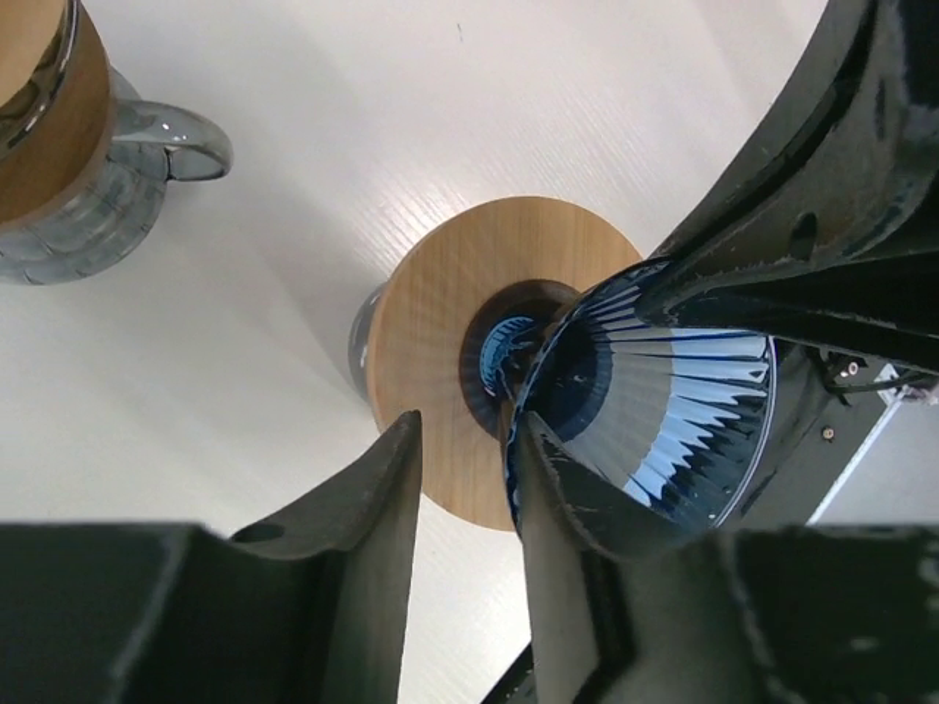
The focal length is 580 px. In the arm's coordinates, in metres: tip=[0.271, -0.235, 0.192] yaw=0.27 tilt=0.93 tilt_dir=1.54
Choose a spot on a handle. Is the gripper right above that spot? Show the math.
Handle: at (197, 147)
Where the gripper would land: (349, 386)
Error right in the picture ≈ -0.071 m
Error up in the picture ≈ 0.100 m
Picture right, in the arm's axes = (cos(yaw), sin(yaw)) = (cos(0.27), sin(0.27)) = (0.964, 0.267)
Picture up, in the arm's axes = (-sin(yaw), cos(yaw)) = (-0.267, 0.964)
Move = error right * picture right + error up * picture up = -0.071 * (0.964, 0.267) + 0.100 * (-0.267, 0.964) = (-0.095, 0.077) m
Target = tip + move = (0.271, -0.235) + (-0.095, 0.077) = (0.176, -0.158) m
Length of the move = sqrt((-0.095)^2 + 0.077^2) = 0.122 m
Lined up (within 0.02 m)? 0.122 >= 0.02, so no
